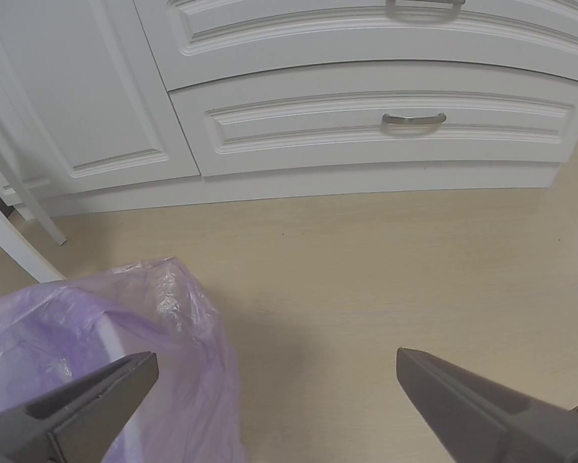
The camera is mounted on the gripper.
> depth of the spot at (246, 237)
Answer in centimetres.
49.3cm
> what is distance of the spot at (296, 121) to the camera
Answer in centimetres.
41.1cm
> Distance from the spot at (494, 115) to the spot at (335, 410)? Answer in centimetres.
51.8cm
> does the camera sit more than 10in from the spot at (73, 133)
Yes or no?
yes
